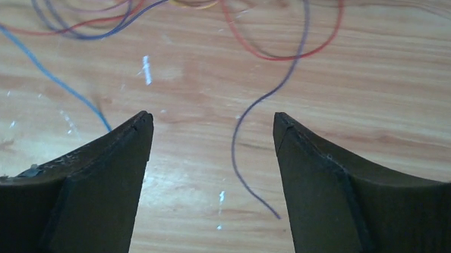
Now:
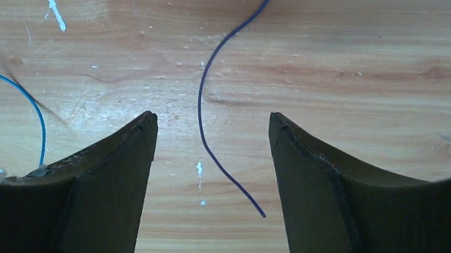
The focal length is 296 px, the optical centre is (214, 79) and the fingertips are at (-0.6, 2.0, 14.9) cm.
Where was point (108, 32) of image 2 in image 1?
[178, 89]
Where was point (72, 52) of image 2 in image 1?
[150, 99]
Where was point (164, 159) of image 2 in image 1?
[196, 186]
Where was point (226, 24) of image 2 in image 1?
[257, 93]
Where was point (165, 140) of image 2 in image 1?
[200, 171]
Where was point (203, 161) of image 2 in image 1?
[226, 191]
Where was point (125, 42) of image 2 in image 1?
[188, 97]
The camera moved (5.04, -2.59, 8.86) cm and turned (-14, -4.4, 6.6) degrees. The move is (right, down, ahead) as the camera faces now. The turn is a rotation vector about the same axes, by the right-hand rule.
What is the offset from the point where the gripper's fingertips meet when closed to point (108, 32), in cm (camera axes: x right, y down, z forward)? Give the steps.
In image 1: (178, 89)
Lens distortion: small
Without the rotation = (178, 89) rotated by (14, 4.4, -6.6) degrees = (198, 19)
Shift in x = 198 - 108 = 90 px
Pixels from centre = 198 - 214 = -16 px
Depth = (focal length · move right - pixels from centre · move ahead) / shift = (296 · 5.04 - (-16) · 8.86) / 90 = (1491.84 - (-141.76)) / 90 = 1633.6 / 90 = 18.2 cm
Right of the camera = (x - centre x) · depth / focal length = (108 - 214) · 18.2 / 296 = -6.5 cm
Down from the camera = (y - centre y) · depth / focal length = (32 - 79) · 18.2 / 296 = -2.9 cm
Offset = (right, down, depth) - fingertips = (-6.5, -2.9, 18.2) - (-0.6, 2.0, 14.9) = (-5.9, -4.9, 3.3) cm
If I closed now, would that point be between the fingertips? no
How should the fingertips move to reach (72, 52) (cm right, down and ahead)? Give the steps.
In image 1: (150, 99)
Lens distortion: small
Without the rotation = (150, 99) rotated by (14, 4.4, -6.6) degrees = (171, 32)
Shift in x = 171 - 72 = 99 px
Pixels from centre = 171 - 214 = -43 px
Depth = (focal length · move right - pixels from centre · move ahead) / shift = (296 · 5.04 - (-43) · 8.86) / 99 = (1491.84 - (-380.98)) / 99 = 1872.82 / 99 = 18.9 cm
Right of the camera = (x - centre x) · depth / focal length = (72 - 214) · 18.9 / 296 = -9.1 cm
Down from the camera = (y - centre y) · depth / focal length = (52 - 79) · 18.9 / 296 = -1.7 cm
Offset = (right, down, depth) - fingertips = (-9.1, -1.7, 18.9) - (-0.6, 2.0, 14.9) = (-8.5, -3.7, 4.0) cm
If I closed now, would that point be between the fingertips? no
